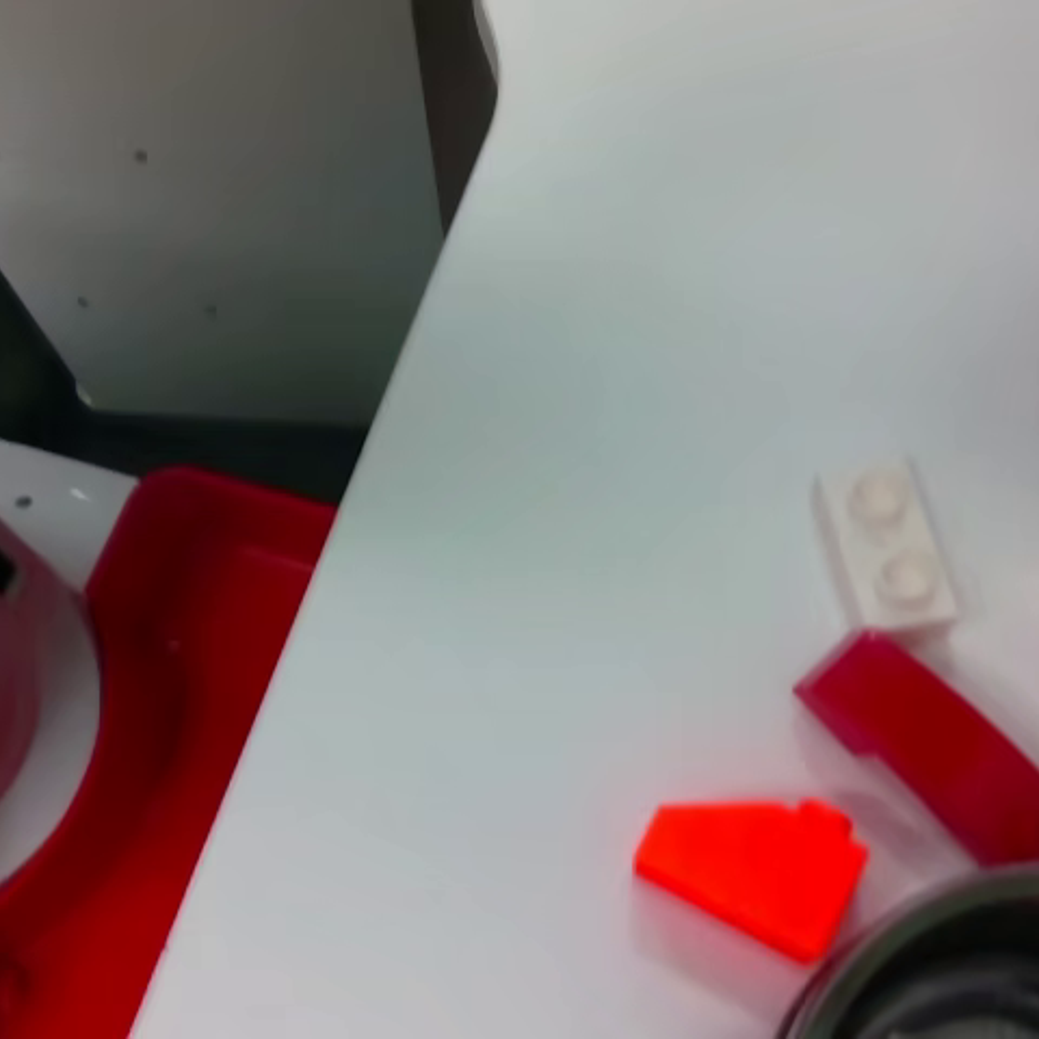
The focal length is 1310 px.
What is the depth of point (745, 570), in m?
0.237
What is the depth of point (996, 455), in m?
0.240
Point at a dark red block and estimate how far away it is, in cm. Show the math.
Position in the image: (892, 713)
Opposite edges: (919, 795), (986, 718)
Size in pixels = √((986 - 919)² + (795 - 718)²) = 102 px
True size ≈ 1.6 cm
Depth = focal length · true size / size in pixels = 1310 · 1.6 / 102 = 20.5 cm
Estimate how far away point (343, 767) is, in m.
0.230
